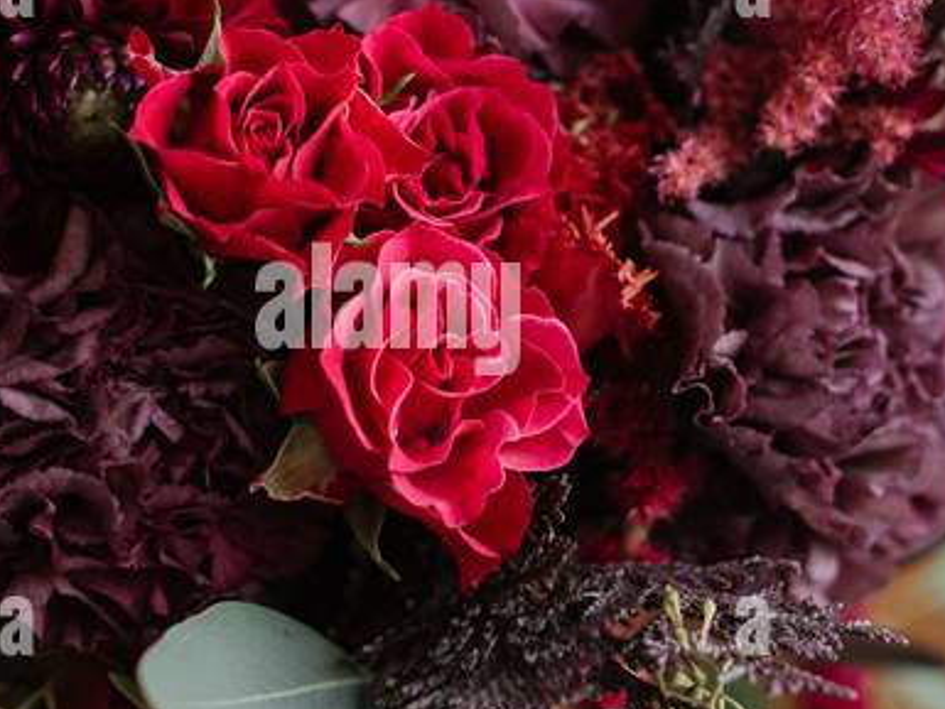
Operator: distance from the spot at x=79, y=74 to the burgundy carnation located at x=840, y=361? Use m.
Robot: A string stretched from the spot at x=79, y=74 to the burgundy carnation located at x=840, y=361 would measure 0.134 meters.
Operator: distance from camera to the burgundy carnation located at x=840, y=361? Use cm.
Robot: The burgundy carnation located at x=840, y=361 is at a depth of 59.9 centimeters.
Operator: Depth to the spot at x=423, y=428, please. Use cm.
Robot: In camera coordinates, the spot at x=423, y=428 has a depth of 56.2 centimeters.
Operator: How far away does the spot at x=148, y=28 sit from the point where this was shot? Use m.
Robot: The z-distance from the camera to the spot at x=148, y=28 is 0.588 meters.
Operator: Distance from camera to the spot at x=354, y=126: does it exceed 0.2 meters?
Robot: yes
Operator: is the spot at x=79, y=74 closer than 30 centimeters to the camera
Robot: no
